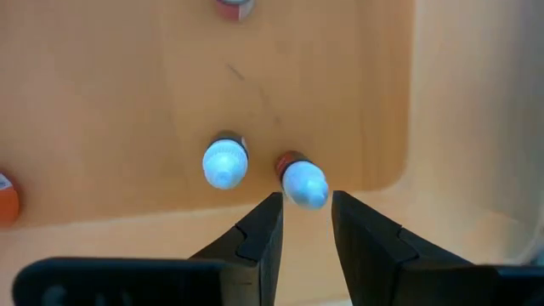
How far away from the viewer does the point at (11, 76) sit?
a) 49 millimetres
b) 76 millimetres
c) 31 millimetres
d) 120 millimetres
Answer: d
please estimate depth for the orange tray at (127, 101)
a) 60 millimetres
b) 129 millimetres
Answer: b
What's the depth of the point at (451, 188) in this frame?
a) 545 millimetres
b) 300 millimetres
c) 91 millimetres
d) 165 millimetres
Answer: d
